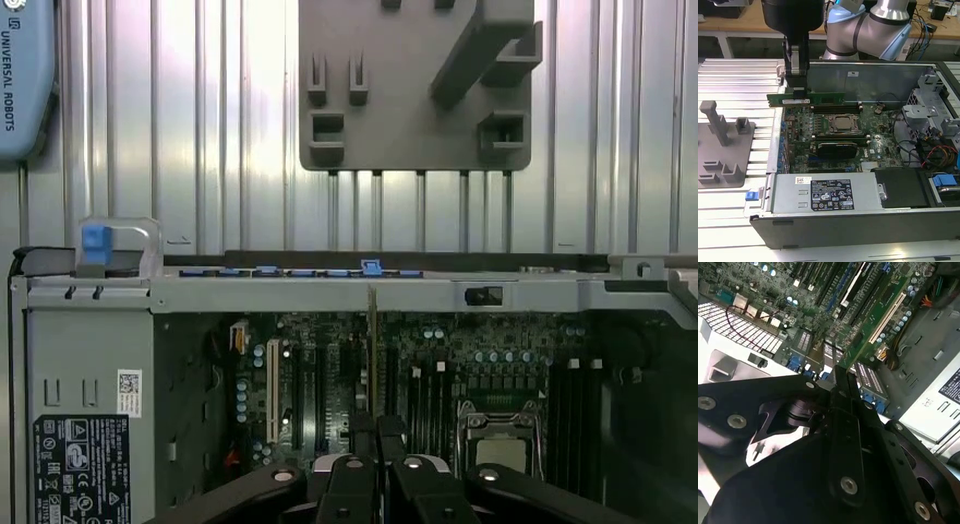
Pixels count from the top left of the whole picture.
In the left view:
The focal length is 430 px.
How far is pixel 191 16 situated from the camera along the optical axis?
0.38 meters

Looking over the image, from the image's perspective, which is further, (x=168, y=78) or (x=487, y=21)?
(x=168, y=78)

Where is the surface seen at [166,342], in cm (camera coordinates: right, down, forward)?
(-10.2, 4.2, 24.3)

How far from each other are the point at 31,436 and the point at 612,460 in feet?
1.40

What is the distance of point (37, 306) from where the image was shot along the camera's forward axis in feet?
0.72

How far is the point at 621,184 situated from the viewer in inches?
15.58

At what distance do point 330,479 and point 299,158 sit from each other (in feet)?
1.05

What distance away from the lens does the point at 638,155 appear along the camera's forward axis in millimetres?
395

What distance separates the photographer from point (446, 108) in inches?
15.11

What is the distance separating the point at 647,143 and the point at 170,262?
450 millimetres

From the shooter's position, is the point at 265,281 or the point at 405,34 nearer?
the point at 265,281

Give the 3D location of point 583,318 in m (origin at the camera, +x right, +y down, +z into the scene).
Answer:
(0.209, 0.045, 0.379)

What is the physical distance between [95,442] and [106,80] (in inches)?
12.33

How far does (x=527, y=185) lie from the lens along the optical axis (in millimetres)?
394

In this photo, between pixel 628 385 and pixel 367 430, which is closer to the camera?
pixel 367 430

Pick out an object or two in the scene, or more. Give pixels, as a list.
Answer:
- ram (371, 350)

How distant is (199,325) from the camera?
0.980 ft

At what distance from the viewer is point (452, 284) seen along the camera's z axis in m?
0.22
